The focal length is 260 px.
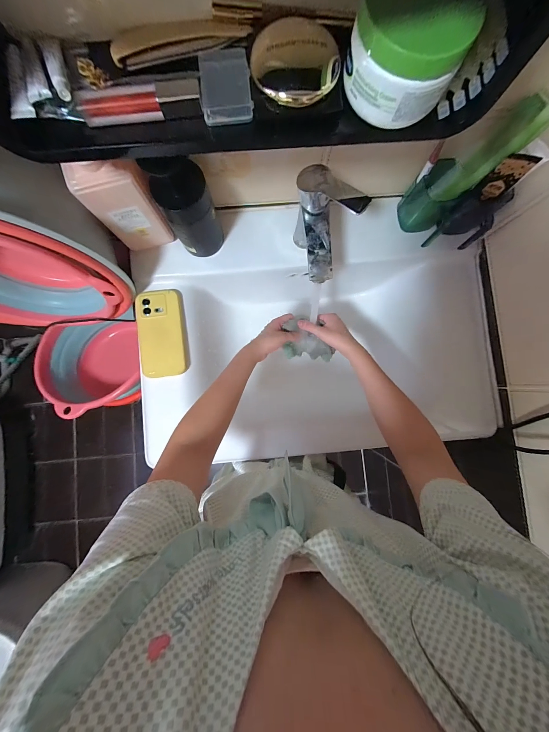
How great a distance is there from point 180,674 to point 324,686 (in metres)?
0.088

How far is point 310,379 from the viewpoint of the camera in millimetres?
623

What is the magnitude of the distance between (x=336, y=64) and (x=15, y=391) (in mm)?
1922

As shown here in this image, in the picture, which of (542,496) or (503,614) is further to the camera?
(542,496)

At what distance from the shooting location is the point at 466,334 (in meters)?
0.528

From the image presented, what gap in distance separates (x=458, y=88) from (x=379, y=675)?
47.1cm

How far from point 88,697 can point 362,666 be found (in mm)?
157

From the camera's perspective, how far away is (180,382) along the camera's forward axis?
52.1 centimetres

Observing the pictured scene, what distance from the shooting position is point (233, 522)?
26.7cm

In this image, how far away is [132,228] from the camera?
43.7cm

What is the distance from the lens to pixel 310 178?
14.51 inches

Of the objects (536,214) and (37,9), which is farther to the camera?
(536,214)

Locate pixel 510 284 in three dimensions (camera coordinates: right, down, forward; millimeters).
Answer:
(430, -149, 468)

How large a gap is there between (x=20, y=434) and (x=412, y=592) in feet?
6.052

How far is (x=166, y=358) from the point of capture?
1.690 ft

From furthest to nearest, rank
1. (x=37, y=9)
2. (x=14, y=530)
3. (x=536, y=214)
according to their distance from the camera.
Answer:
1. (x=14, y=530)
2. (x=536, y=214)
3. (x=37, y=9)

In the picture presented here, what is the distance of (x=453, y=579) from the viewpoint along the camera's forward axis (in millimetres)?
194

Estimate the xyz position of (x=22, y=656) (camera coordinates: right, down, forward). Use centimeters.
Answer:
(-14.7, 17.0, 15.0)

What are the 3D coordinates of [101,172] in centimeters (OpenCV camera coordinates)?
(-22.7, -25.5, 33.8)

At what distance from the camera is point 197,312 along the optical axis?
1.832 feet

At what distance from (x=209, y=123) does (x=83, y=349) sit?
0.861 m

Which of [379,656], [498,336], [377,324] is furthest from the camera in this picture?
[377,324]
